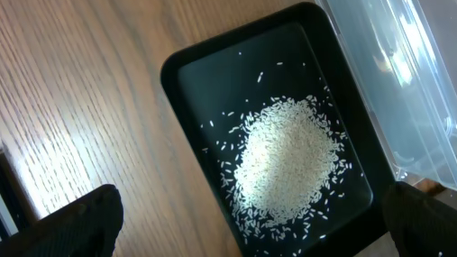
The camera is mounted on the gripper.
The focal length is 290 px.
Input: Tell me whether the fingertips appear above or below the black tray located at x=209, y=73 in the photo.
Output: Below.
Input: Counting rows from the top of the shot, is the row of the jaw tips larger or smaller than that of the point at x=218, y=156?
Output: Larger.
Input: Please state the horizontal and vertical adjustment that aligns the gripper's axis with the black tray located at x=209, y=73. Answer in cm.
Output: Left by 4.4 cm, down by 4.4 cm.
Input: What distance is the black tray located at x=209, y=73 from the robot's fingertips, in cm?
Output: 22.7 cm.
